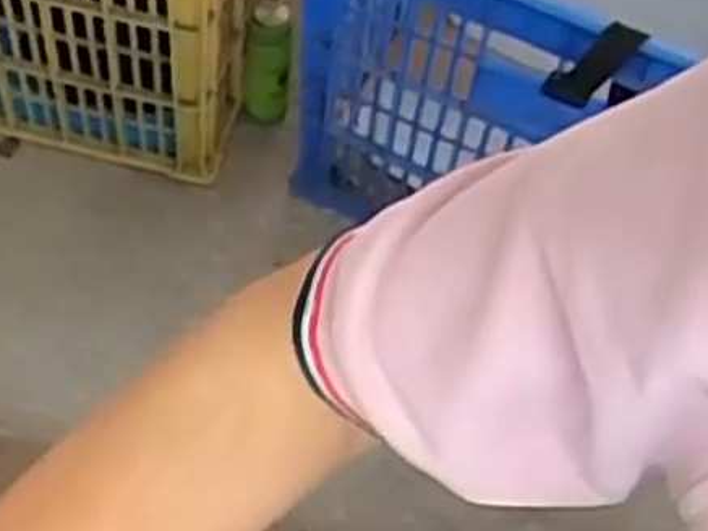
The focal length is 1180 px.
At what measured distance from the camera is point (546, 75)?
128.6 cm

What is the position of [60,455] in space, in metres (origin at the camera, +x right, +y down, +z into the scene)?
(-0.090, 0.058, 0.356)

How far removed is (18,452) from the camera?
145.7 cm

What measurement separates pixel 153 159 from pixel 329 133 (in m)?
0.28

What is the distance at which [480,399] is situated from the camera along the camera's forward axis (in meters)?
0.32

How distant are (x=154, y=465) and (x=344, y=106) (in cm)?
122.9

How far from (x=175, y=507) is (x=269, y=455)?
1.33 inches

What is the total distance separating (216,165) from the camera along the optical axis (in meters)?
1.68

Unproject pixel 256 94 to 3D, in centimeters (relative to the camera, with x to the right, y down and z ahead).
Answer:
(-14.1, -24.8, 169.2)

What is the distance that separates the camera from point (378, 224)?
36.3 cm

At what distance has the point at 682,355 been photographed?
10.05 inches

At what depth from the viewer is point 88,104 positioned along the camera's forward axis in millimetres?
1637

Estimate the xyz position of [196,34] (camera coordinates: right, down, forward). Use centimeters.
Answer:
(-19.7, -29.1, 145.6)

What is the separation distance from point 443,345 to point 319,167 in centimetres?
134.5

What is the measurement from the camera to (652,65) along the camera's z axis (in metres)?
1.17

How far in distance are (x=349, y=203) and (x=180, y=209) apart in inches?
9.46

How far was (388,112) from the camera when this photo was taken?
1.46 metres

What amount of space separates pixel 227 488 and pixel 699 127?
7.42 inches
